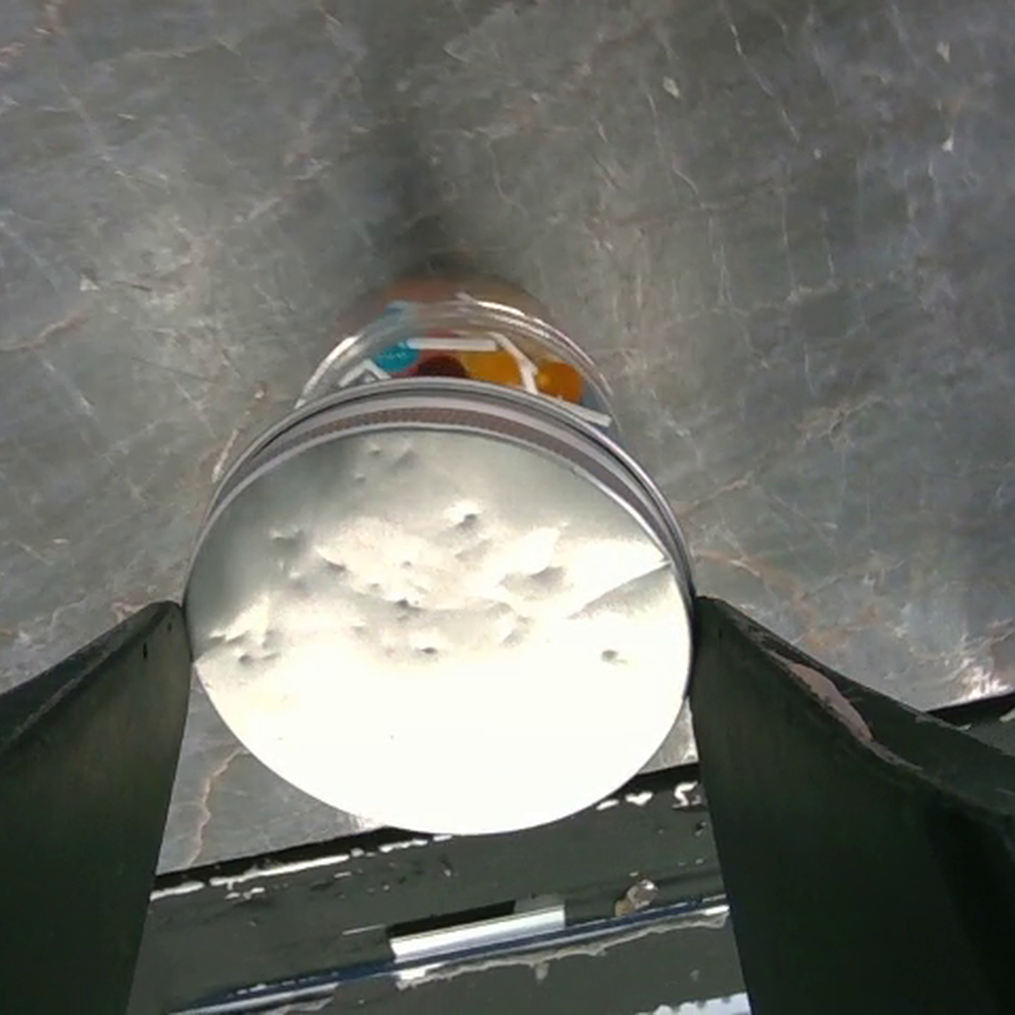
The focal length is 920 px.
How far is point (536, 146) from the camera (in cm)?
24.6
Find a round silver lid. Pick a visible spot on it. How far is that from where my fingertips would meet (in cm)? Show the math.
Where the fingertips would meet: pixel (437, 624), depth ≈ 14.9 cm
Round silver lid: pixel (438, 593), depth ≈ 13.9 cm
Ahead = object depth − fingertip depth = 13.9 − 14.9 = -1.0 cm
Right of the fingertips ≈ 0.0 cm
Down from the fingertips ≈ -0.6 cm
Straight-line distance = √(ahead² + right² + down²) = √((-1.0)² + 0.0² + (-0.6)²) = 1.2 cm
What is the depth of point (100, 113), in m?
0.239
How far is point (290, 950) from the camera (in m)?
0.360
